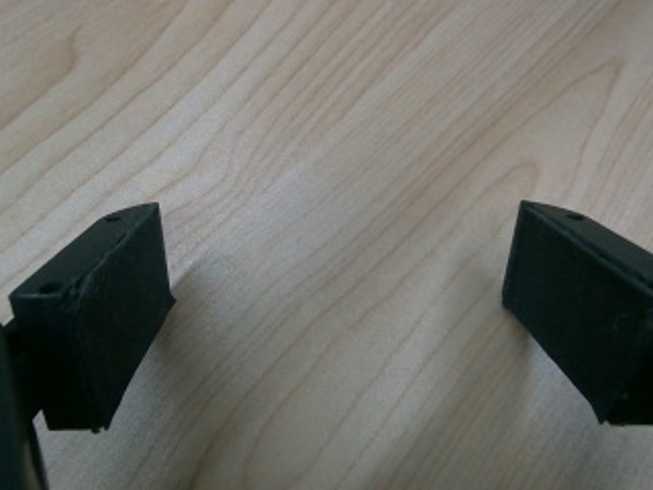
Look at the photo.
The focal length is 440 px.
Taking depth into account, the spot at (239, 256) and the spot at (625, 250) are 8 centimeters apart.
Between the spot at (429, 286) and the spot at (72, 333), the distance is 8 centimeters.
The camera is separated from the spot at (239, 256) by 11 centimeters.
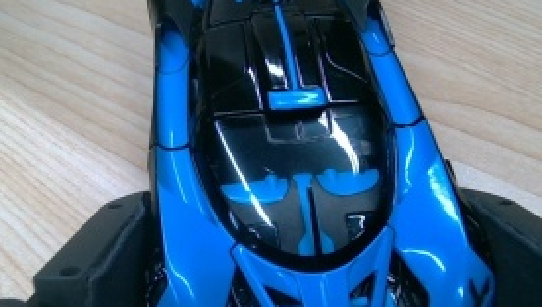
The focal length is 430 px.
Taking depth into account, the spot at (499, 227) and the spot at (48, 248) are 10 centimeters apart.
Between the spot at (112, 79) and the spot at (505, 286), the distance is 12 centimeters.
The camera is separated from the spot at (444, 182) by 8 centimeters.
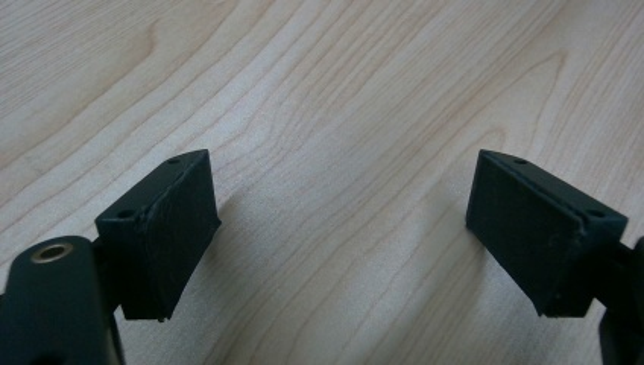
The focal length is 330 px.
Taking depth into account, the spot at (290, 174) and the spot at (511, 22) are 12 centimeters apart.
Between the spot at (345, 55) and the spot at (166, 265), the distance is 10 centimeters.
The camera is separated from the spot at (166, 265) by 7 centimeters.
